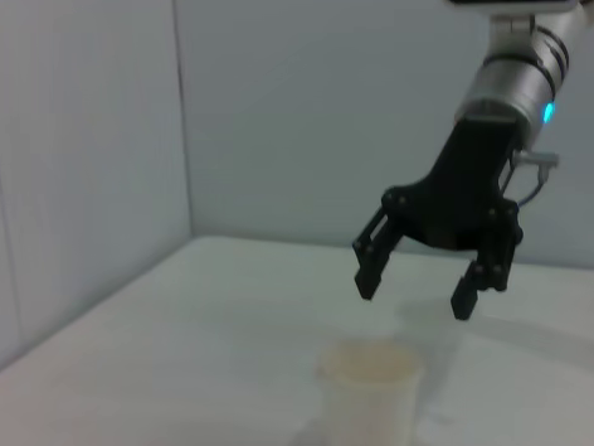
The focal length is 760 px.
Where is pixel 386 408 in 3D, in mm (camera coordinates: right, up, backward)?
(58, -120, -490)

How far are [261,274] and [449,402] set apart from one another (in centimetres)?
34.7

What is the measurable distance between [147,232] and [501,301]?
0.424 meters

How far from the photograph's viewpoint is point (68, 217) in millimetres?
765

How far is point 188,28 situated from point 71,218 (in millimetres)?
327

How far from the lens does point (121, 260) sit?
34.47 inches

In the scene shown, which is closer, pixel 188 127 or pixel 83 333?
pixel 83 333

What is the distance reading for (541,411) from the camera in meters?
0.618

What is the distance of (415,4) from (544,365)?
438mm

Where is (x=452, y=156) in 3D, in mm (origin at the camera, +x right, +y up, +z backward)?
(99, 42, -488)

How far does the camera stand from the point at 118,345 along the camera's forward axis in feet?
2.373

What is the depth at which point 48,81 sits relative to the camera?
2.367 ft

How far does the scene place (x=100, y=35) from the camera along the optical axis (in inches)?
31.64

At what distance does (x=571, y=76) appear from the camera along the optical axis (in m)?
0.868

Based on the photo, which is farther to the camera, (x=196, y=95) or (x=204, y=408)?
(x=196, y=95)

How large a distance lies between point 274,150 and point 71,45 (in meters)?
0.314

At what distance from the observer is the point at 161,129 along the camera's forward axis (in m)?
0.954

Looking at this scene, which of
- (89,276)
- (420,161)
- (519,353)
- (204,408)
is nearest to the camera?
(204,408)

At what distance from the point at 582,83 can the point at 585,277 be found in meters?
0.230

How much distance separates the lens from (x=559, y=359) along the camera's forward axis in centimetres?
71.1

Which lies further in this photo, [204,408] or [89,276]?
[89,276]

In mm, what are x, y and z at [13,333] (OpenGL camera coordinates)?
(-254, -99, -692)

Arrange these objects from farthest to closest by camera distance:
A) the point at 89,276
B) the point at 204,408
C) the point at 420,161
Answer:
the point at 420,161 > the point at 89,276 > the point at 204,408
